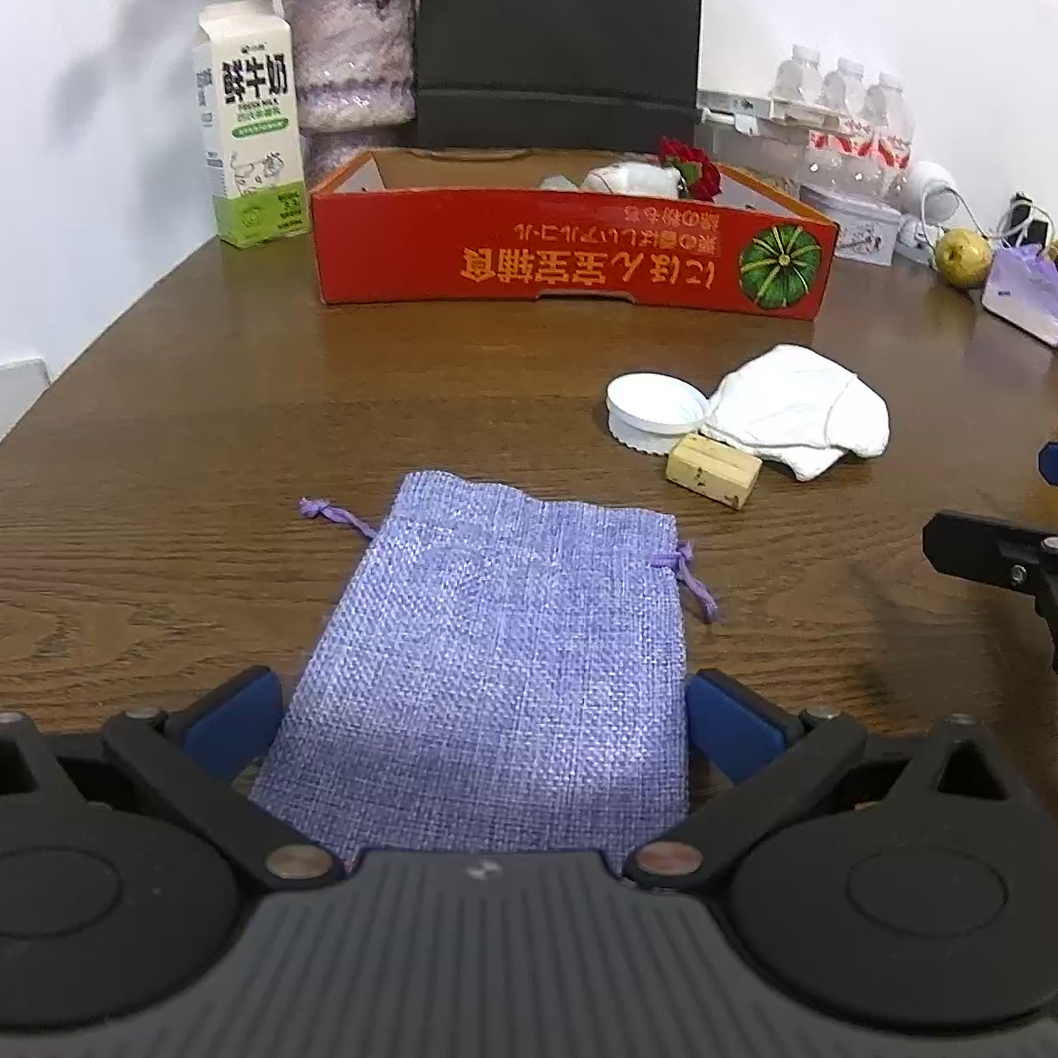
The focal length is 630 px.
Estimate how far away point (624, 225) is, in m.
0.324
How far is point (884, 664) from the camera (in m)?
0.156
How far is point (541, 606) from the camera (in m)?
0.170
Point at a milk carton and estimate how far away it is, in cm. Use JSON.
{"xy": [242, 55], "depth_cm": 37.8}
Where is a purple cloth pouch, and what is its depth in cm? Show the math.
Pixel: (491, 685)
Edge pixels: (308, 666), (684, 670)
Size in the image = √((684 - 308)² + (670 - 666)²) = 376 px
Real size ≈ 9.6 cm
Distance from the camera = focal length · real size / size in the image = 630 · 9.6 / 376 = 16.1 cm
